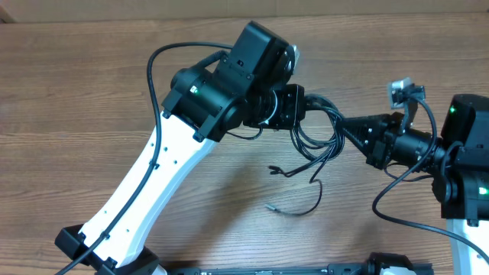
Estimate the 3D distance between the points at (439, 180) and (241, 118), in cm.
27.2
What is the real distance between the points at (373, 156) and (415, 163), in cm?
6.0
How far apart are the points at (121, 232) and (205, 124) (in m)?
0.15
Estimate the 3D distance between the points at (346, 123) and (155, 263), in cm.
37.1
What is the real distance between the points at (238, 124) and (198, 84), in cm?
7.7
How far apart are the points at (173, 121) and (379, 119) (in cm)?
33.7
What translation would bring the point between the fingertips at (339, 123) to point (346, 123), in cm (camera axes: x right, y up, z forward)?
0.7, -0.1, -1.6
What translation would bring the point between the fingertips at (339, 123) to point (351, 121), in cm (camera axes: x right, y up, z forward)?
1.4, 0.2, -2.5
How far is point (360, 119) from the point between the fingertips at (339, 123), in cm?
3.7
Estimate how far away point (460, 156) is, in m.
0.46
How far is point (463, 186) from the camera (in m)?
0.42
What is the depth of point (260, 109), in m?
0.48
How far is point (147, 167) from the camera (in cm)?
38.6
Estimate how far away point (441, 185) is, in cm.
45.0
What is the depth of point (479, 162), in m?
0.46
